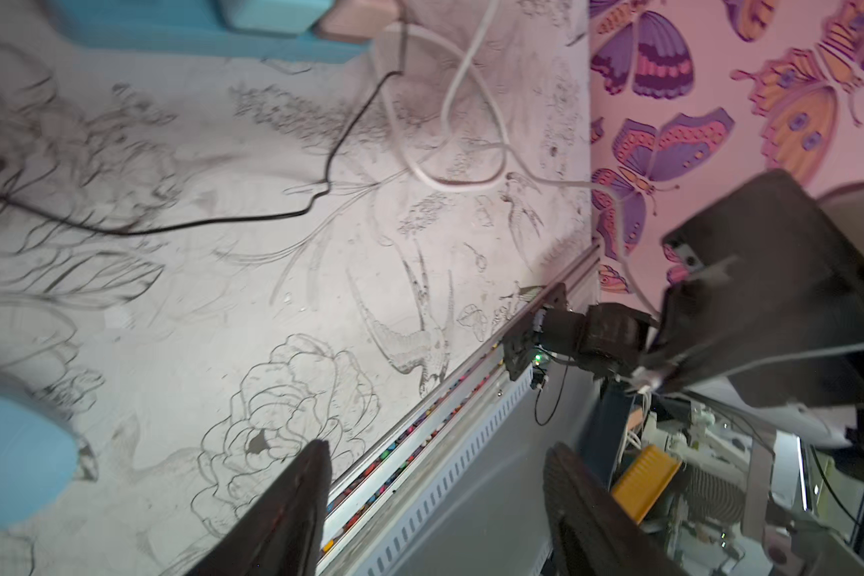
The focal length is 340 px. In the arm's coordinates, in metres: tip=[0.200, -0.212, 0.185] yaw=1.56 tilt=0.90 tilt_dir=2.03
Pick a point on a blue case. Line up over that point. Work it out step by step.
Blue case: at (111, 12)
Spot straight below the gripper: (230, 335)
Error right in the image ≈ -0.046 m
Error up in the image ≈ 0.147 m
Image right, in the arm's axes = (cos(yaw), sin(yaw)) = (cos(1.56), sin(1.56)) = (0.011, 1.000)
Image up, in the arm's axes = (-sin(yaw), cos(yaw)) = (-1.000, 0.011)
Move = error right * image right + error up * image up = -0.046 * (0.011, 1.000) + 0.147 * (-1.000, 0.011) = (-0.148, -0.044) m
New position = tip + move = (0.200, -0.212) + (-0.148, -0.044) = (0.052, -0.256) m
Length of the move = sqrt((-0.148)^2 + (-0.044)^2) = 0.154 m
Lined up before moving (within 0.02 m)? 0.154 >= 0.02, so no
